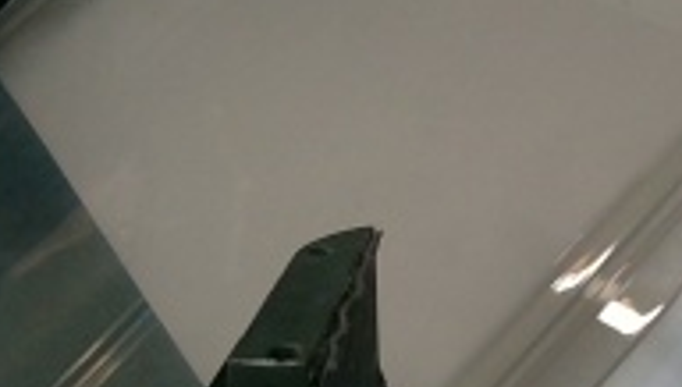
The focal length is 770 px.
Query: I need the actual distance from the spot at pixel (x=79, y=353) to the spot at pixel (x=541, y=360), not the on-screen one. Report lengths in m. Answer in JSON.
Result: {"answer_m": 0.120}
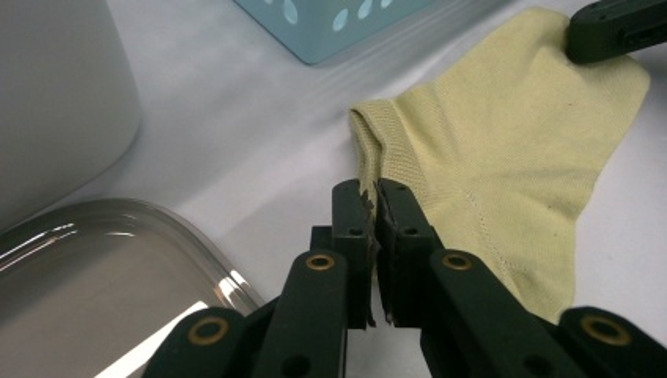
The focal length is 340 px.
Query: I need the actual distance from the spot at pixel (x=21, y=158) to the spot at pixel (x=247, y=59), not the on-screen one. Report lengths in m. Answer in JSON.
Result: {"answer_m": 0.091}
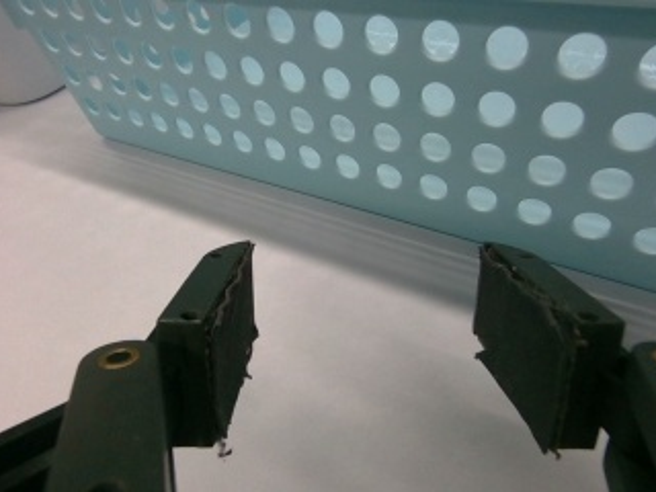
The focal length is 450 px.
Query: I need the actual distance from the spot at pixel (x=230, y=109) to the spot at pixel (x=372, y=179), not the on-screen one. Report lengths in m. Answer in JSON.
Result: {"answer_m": 0.057}
